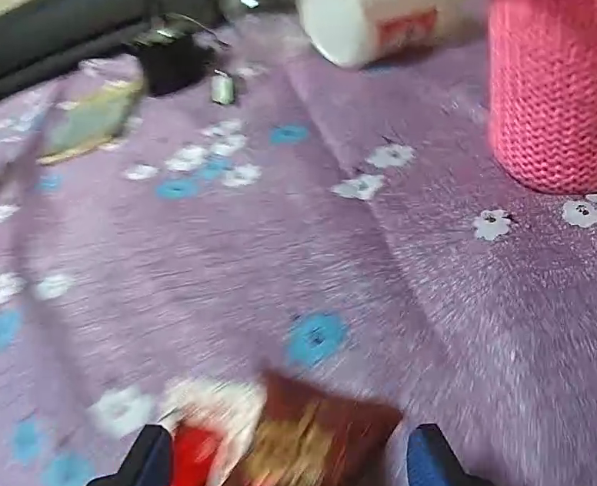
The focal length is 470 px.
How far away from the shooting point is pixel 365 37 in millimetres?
313

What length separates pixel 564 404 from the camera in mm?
136

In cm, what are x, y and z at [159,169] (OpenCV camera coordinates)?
(-9.1, -5.1, 30.5)

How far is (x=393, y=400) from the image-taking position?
15.4 cm

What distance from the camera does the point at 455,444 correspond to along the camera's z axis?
0.137m

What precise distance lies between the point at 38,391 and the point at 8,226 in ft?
0.500

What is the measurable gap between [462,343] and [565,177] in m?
0.104

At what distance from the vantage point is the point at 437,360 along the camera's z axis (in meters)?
0.162

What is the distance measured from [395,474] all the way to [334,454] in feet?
0.094

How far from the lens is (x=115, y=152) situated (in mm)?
343

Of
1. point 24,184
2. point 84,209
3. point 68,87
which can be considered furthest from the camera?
point 68,87

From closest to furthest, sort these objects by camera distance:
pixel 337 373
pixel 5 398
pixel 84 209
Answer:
pixel 337 373 < pixel 5 398 < pixel 84 209

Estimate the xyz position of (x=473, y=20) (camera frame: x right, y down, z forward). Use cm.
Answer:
(15.8, -20.8, 38.0)

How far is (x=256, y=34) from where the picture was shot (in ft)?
1.269

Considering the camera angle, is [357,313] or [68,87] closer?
[357,313]

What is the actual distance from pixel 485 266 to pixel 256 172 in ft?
0.466

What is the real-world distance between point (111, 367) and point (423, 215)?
15.7 centimetres

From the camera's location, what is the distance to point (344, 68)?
34.9cm

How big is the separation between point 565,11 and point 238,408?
0.648ft

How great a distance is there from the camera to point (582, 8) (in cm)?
14.3

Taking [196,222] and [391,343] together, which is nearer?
[391,343]

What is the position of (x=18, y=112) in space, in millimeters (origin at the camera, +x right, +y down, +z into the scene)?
(-342, -174, 500)

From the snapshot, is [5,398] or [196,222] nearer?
[5,398]
